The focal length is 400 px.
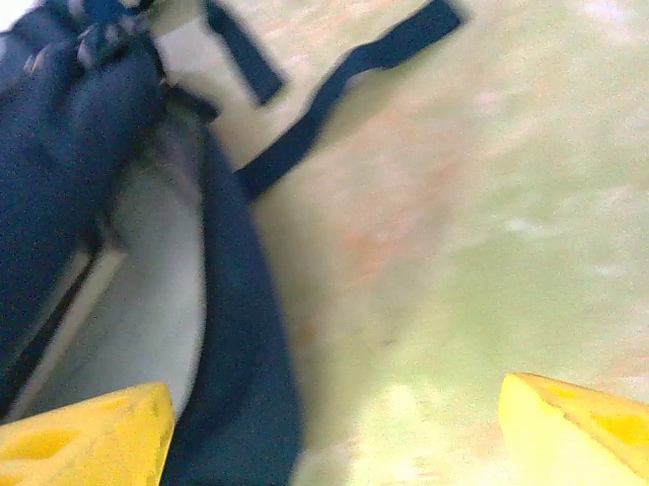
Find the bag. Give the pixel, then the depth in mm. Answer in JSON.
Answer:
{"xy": [233, 385], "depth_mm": 159}

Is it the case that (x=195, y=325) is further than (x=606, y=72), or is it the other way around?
(x=195, y=325)

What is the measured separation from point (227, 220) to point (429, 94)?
11.7cm

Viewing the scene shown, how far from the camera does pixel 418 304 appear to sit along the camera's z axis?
0.570ft

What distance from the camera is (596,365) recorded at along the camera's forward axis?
0.138 m

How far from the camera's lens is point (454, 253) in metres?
0.172

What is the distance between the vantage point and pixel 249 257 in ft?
0.572

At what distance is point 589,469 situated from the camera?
2.48 inches

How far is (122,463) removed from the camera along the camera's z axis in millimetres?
73

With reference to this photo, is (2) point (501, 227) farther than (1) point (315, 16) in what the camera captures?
No

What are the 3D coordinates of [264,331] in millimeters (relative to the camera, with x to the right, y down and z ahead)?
(-27, 37, 166)

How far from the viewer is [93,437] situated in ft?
0.218

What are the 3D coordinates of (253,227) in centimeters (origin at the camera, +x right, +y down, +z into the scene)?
(-3.5, -0.8, 18.6)

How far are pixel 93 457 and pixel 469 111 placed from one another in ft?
0.611

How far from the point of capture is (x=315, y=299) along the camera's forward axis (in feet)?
0.654

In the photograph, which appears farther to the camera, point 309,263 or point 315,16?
point 315,16

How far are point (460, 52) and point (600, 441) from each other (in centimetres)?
18.4

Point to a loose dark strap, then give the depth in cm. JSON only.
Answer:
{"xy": [345, 81], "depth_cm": 21.8}

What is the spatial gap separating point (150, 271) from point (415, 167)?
0.165 meters
